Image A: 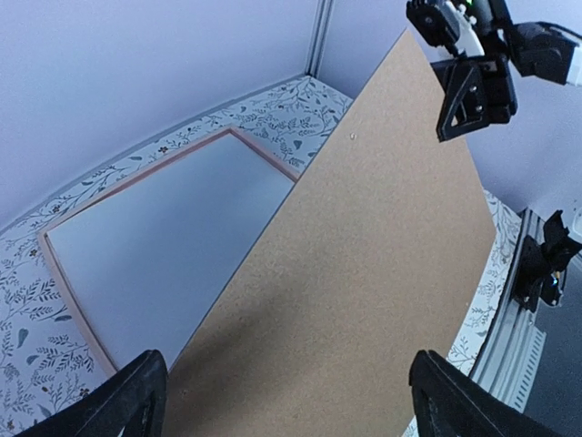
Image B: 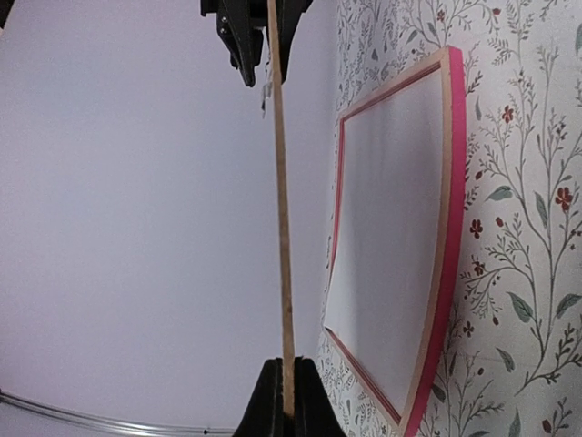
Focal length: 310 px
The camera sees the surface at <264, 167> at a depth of 664 millimetres.
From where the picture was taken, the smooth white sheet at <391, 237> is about 399 millimetres away.
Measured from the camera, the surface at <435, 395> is 265 millimetres away.
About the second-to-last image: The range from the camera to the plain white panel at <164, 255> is 431 millimetres.
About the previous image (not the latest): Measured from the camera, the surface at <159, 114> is 580 millimetres away.
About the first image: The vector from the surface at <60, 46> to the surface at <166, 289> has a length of 407 millimetres.
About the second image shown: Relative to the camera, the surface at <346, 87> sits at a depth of 597 millimetres.
